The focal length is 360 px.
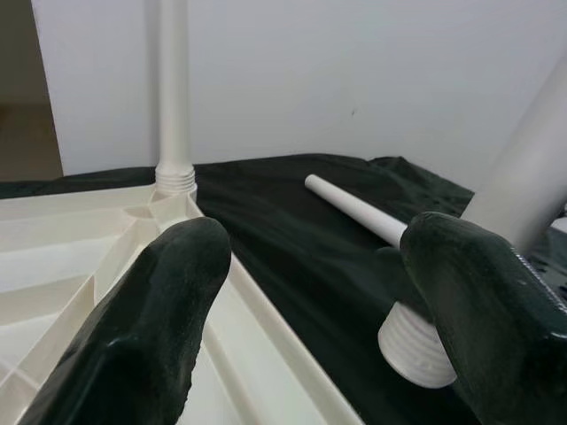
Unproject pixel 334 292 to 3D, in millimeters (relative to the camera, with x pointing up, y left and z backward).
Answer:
(-75, -45, -336)

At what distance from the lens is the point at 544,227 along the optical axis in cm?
21.0

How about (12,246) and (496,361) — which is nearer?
(496,361)

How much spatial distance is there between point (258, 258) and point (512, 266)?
31.2cm

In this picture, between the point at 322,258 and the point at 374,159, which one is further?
the point at 374,159

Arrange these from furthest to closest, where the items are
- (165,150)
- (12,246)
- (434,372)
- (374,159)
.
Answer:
(374,159) > (165,150) > (12,246) > (434,372)

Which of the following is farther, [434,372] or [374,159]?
[374,159]

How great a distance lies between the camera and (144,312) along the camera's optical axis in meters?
0.060

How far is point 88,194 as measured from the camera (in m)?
0.409

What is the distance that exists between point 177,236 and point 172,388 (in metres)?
0.031

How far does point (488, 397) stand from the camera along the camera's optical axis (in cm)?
6.5

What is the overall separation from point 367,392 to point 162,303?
8.80 inches

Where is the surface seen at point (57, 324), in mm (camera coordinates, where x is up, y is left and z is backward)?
(-78, 158, -249)

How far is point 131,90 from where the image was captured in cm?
48.3

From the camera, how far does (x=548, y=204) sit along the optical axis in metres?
0.200

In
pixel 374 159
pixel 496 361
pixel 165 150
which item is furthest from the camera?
pixel 374 159

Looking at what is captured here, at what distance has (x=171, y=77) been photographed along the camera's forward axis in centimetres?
40.9

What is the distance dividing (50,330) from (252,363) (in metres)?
0.139

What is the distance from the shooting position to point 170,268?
0.069 metres

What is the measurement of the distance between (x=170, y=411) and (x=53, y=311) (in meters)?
0.253

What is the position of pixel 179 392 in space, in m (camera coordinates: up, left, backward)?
(-0.034, 0.020, -0.068)

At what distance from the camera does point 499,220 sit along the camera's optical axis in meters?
0.213

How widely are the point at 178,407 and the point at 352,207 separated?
0.437 metres
